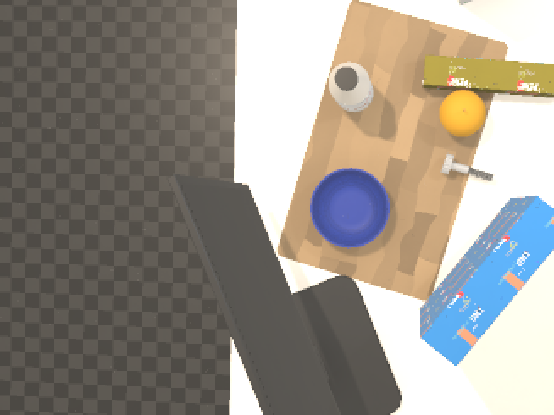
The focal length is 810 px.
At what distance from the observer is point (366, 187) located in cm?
118.3

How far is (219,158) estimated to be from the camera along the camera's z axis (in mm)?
1937

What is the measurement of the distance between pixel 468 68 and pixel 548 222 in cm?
32.3

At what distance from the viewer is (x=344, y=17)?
1196mm

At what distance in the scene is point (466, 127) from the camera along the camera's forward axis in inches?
43.86

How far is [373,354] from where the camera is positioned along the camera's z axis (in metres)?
1.179

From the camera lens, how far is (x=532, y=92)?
1.114 meters

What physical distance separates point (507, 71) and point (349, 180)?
0.272 metres

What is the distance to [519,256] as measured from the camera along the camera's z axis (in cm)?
89.4

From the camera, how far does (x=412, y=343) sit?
3.869 ft

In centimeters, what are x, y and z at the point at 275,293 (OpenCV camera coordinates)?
(-0.2, 10.8, 101.8)

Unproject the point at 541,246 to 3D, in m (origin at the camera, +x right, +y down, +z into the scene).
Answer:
(0.298, 0.044, 0.890)

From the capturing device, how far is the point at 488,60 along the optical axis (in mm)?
1123

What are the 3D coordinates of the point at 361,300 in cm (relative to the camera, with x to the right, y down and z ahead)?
(12.5, 13.7, 118.2)
